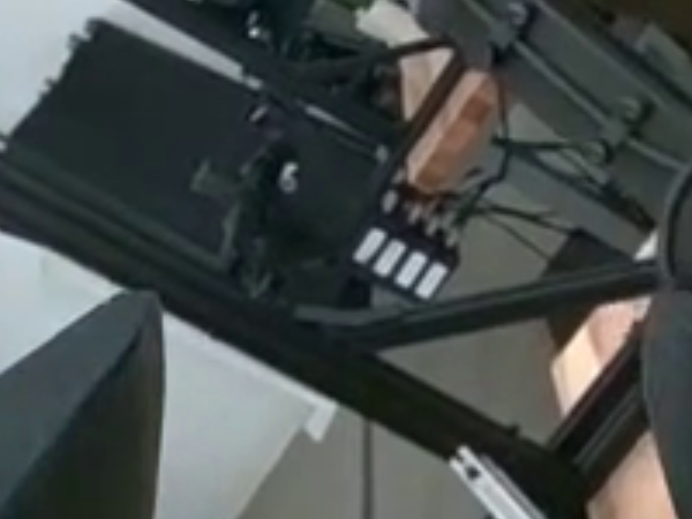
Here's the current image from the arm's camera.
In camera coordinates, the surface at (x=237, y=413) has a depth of 4.9m.
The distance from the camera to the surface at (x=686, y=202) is 0.4m.
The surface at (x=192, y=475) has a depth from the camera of 5.0m.
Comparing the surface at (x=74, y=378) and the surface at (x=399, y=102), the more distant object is the surface at (x=399, y=102).
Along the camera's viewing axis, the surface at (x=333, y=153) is 2.2m out.
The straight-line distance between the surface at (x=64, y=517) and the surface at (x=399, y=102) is 2.2m.
